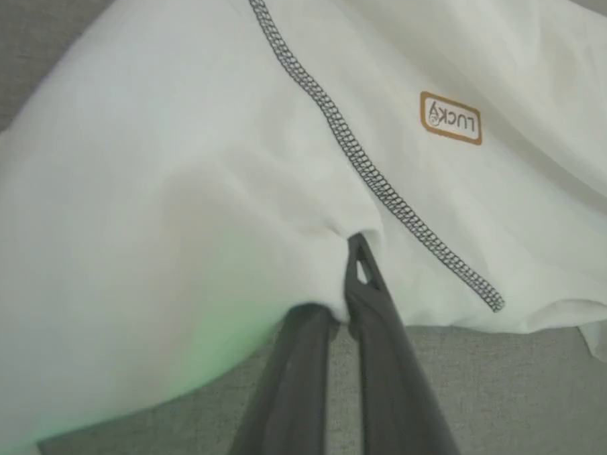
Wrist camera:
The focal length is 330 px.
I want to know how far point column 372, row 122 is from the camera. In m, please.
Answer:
Depth: 0.162 m.
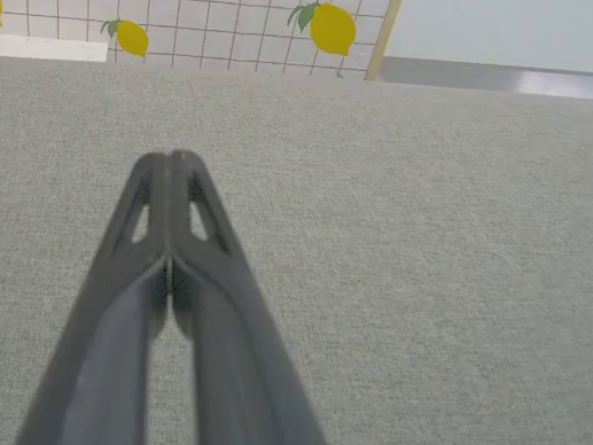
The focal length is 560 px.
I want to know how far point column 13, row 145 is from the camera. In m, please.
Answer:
Depth: 0.294 m.
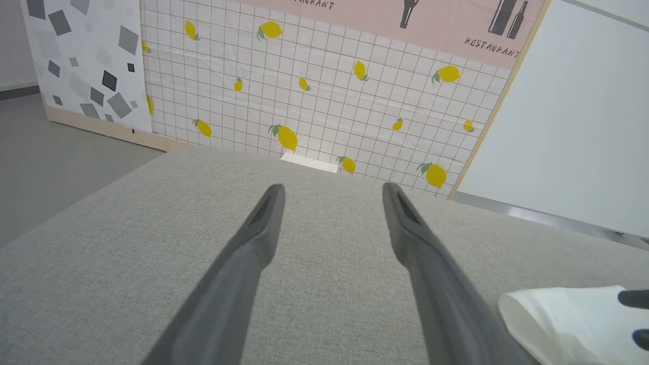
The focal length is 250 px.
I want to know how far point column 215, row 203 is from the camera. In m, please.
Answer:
Depth: 0.315 m.
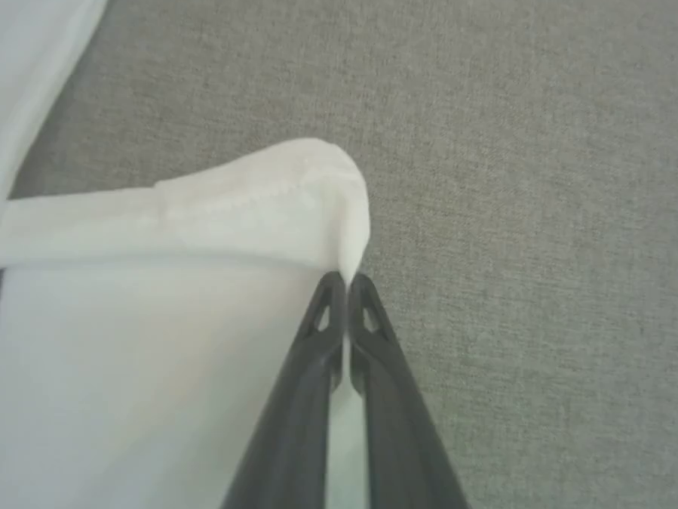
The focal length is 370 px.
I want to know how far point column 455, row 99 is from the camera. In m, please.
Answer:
Depth: 0.131 m.
